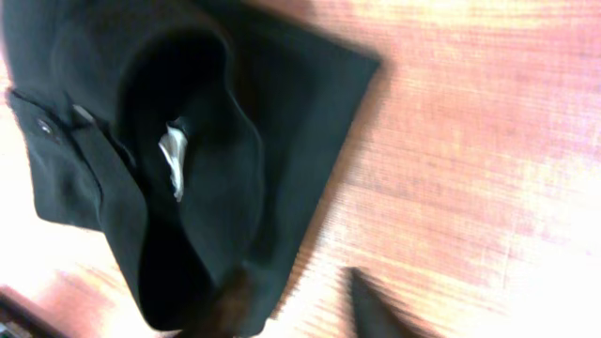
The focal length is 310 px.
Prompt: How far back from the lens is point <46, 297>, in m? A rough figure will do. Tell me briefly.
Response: 0.35 meters.

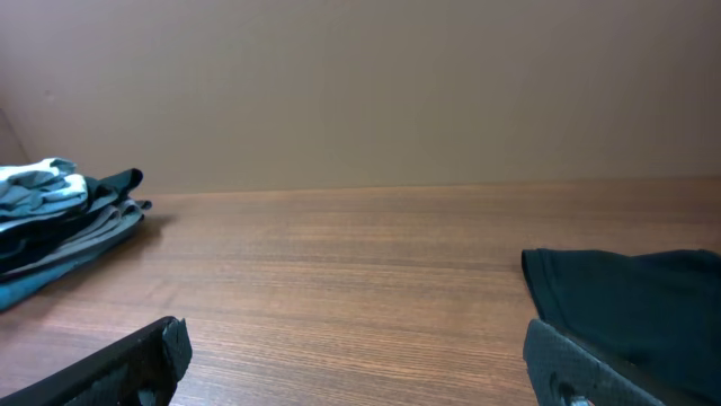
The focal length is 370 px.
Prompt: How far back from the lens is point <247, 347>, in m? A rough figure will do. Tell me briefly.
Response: 0.35 meters.

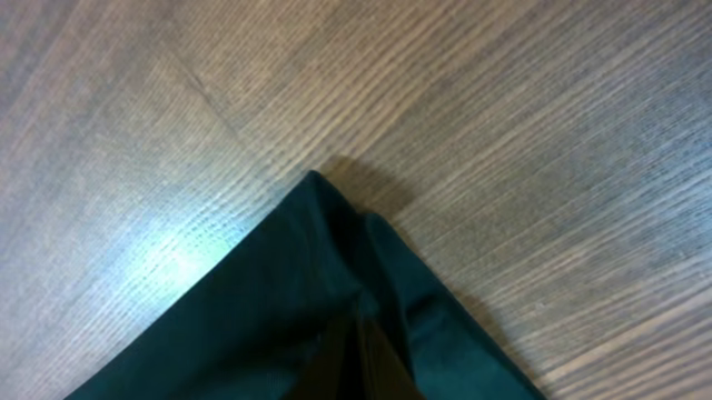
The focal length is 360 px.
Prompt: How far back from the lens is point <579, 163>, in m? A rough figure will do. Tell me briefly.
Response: 0.13 meters.

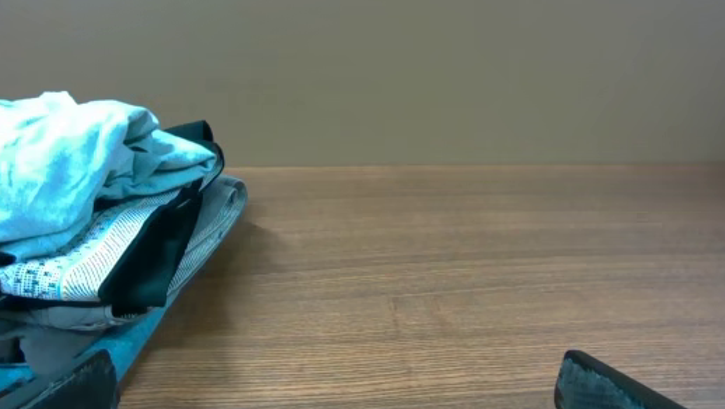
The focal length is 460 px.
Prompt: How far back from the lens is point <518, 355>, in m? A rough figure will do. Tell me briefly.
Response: 0.34 meters.

